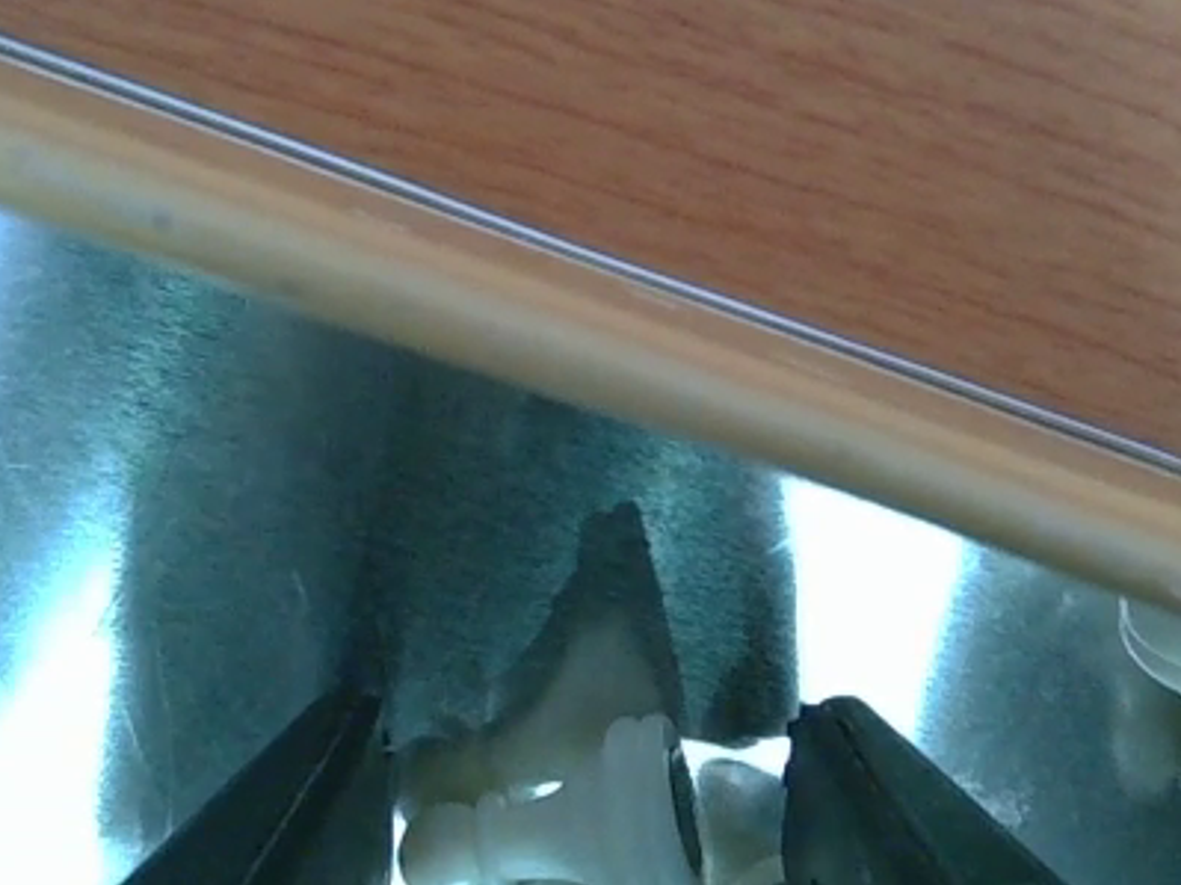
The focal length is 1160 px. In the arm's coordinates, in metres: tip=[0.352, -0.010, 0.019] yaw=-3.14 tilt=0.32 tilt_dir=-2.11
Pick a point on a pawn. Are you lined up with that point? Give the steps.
Pawn: pixel (620, 833)
Where the gripper would land: (587, 767)
Offset right in the picture ≈ 0.002 m
Offset up in the picture ≈ -0.004 m
Picture right, in the arm's axes = (cos(yaw), sin(yaw)) = (cos(-3.14), sin(-3.14)) = (-1.000, -0.002)
Picture up, in the arm's axes = (-sin(yaw), cos(yaw)) = (0.002, -1.000)
Move = offset right * picture right + offset up * picture up = 0.002 * (-1.000, -0.002) + (-0.004) * (0.002, -1.000) = (-0.002, 0.004) m
Target = tip + move = (0.352, -0.010) + (-0.002, 0.004) = (0.350, -0.006) m
Length of the move = sqrt((-0.002)^2 + 0.004^2) = 0.004 m
Lined up (within 0.02 m)? 0.004 < 0.02, so yes
